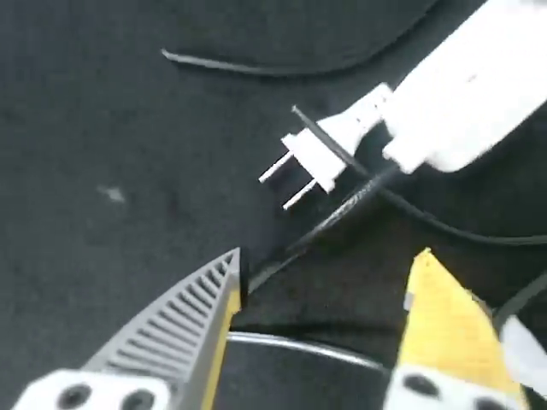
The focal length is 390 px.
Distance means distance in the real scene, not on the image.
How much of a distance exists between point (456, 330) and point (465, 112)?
6.2cm

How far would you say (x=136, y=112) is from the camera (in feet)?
0.483

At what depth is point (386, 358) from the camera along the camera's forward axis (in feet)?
0.491

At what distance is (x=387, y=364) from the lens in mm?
150

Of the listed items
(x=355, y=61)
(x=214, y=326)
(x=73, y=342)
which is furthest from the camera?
(x=73, y=342)

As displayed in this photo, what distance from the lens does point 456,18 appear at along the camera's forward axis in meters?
0.132

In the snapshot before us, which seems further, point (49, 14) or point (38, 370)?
point (38, 370)

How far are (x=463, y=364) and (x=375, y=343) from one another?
0.077m

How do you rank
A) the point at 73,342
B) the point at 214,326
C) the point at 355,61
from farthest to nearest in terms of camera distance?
1. the point at 73,342
2. the point at 355,61
3. the point at 214,326

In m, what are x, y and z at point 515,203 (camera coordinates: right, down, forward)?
(0.090, 0.001, 0.139)

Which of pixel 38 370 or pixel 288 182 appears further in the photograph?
pixel 38 370

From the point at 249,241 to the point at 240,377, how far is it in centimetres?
5.6

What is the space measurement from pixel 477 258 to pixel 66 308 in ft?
0.533

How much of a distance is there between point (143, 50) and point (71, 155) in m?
0.049

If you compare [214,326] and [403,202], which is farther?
[403,202]

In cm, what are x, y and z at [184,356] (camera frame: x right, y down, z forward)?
(-1.7, 3.3, 8.3)

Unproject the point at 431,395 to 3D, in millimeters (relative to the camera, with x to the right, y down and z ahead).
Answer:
(30, 36, 71)

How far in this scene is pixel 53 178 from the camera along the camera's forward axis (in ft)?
0.506

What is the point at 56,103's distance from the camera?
0.491ft

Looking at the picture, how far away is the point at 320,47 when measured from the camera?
13.7 centimetres

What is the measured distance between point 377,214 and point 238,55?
77 mm

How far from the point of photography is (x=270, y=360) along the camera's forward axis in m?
0.155

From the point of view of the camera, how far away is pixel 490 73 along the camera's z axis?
0.363 feet
